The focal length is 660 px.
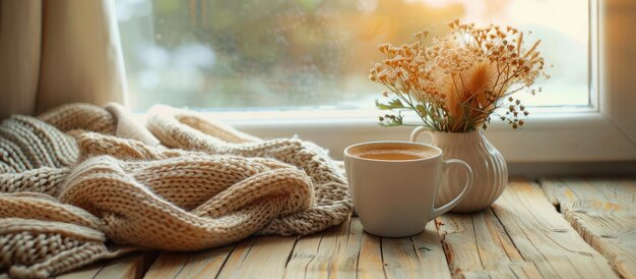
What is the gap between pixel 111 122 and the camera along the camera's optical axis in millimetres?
1028

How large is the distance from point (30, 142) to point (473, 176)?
0.63 m

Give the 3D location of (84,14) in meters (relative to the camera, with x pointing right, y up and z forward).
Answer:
(-0.39, 0.21, 1.08)

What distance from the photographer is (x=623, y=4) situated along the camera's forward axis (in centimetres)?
104

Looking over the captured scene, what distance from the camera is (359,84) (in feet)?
3.95

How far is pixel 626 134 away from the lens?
1.08 m

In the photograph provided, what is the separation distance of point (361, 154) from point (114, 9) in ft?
1.84

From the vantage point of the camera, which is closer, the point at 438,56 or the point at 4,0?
the point at 438,56

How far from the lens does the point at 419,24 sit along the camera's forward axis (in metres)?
1.17

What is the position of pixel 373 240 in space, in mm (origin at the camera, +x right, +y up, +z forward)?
(67, -123, 797)

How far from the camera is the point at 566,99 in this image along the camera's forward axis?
3.84ft

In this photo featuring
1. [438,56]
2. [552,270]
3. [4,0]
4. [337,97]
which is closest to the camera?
[552,270]

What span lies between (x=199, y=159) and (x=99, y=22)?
1.42ft

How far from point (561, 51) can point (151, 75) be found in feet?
2.47

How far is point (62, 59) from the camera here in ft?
3.55

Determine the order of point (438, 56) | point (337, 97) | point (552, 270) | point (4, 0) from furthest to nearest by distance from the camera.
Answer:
point (337, 97) > point (4, 0) > point (438, 56) > point (552, 270)

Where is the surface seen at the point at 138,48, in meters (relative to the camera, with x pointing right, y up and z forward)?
(-0.34, 0.17, 1.24)

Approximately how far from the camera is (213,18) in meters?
1.20

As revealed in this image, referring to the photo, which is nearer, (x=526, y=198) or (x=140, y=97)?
(x=526, y=198)

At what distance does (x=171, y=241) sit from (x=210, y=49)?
0.57 meters

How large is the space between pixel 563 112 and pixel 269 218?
23.5 inches

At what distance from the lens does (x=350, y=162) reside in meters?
0.79

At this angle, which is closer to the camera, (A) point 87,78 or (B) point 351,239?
(B) point 351,239
